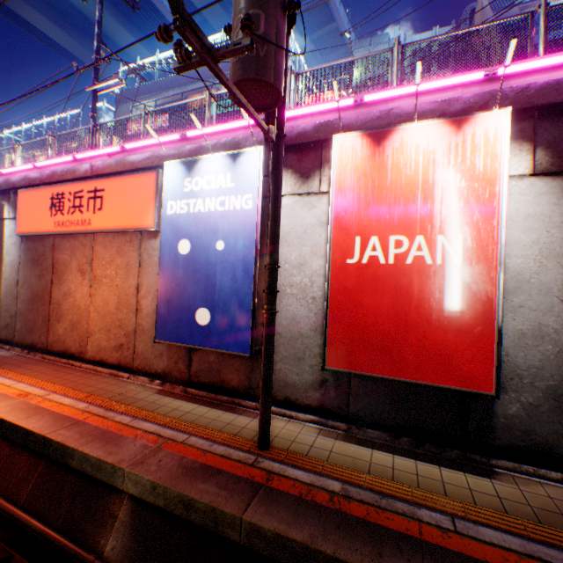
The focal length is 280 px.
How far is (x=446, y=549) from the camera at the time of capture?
123 inches

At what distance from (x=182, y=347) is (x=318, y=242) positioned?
4446 mm

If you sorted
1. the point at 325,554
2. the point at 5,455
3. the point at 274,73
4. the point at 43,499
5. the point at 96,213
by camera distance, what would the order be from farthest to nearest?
the point at 96,213, the point at 5,455, the point at 43,499, the point at 274,73, the point at 325,554

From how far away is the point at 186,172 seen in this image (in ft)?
21.8

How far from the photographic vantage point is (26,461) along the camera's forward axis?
5.12 meters

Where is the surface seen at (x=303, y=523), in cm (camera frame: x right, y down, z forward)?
(26, 290, 337)

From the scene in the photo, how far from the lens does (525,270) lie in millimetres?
4680

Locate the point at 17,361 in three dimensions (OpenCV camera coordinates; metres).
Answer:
(-8.36, 2.54, 8.90)

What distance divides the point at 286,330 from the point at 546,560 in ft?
15.3

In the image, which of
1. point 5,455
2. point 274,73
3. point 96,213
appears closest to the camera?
point 274,73

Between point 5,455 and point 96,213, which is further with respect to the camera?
point 96,213

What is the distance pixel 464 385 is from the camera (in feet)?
14.4

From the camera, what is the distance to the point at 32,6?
2905 cm

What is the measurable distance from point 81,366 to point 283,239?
7.49 metres

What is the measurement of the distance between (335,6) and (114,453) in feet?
132

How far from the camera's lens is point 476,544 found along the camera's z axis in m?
3.21

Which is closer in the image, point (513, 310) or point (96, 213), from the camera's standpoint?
point (513, 310)

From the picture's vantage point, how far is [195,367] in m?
7.16

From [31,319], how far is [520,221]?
14.1 meters

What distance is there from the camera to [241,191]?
19.8ft

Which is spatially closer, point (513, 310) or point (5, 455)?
point (513, 310)

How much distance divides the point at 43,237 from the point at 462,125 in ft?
40.9

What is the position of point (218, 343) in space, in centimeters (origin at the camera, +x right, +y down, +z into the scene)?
(-137, 135, 614)
